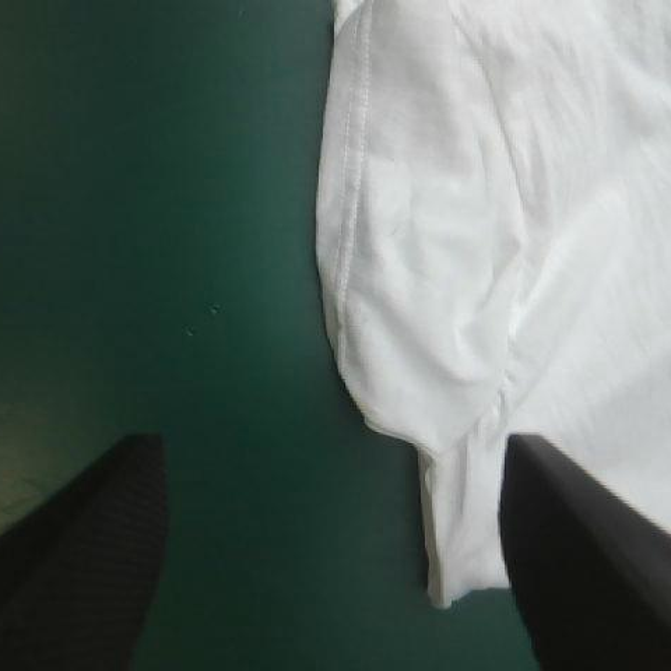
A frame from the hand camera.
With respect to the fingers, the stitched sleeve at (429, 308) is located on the right.
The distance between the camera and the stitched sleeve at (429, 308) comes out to 26.8 cm.
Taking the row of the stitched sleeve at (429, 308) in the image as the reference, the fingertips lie below it.
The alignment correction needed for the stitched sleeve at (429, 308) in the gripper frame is 3.7 cm to the right and 2.5 cm down.
